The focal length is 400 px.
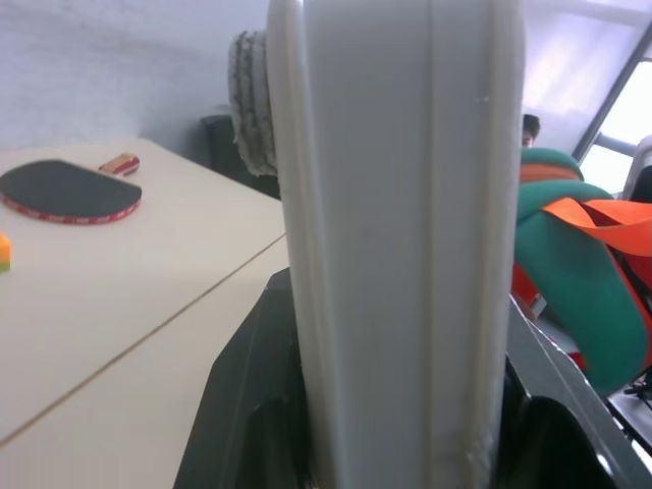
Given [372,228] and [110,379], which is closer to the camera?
[372,228]

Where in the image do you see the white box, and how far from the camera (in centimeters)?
(397, 246), 5.7 centimeters

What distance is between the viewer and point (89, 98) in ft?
2.279

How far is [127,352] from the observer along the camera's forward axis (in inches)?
13.27

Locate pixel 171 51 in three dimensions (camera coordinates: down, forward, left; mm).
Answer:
(-398, 812, 313)

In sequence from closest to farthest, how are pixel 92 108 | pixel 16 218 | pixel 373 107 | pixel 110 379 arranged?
pixel 373 107
pixel 110 379
pixel 16 218
pixel 92 108

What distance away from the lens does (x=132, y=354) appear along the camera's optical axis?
1.111ft

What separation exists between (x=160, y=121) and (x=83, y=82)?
0.191 m

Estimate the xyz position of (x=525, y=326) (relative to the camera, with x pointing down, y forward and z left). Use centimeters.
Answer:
(1.4, 7.0, -3.5)

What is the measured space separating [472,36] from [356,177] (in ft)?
0.083

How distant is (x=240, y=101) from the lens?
0.062m

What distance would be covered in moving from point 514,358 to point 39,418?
31.7cm

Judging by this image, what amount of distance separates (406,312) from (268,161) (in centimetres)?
3.2

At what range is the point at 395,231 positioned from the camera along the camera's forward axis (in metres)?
0.057

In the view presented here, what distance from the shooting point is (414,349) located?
2.30 inches

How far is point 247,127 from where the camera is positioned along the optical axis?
6.3 cm

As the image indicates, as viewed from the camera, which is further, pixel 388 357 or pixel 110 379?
pixel 110 379

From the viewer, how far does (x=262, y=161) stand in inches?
2.53
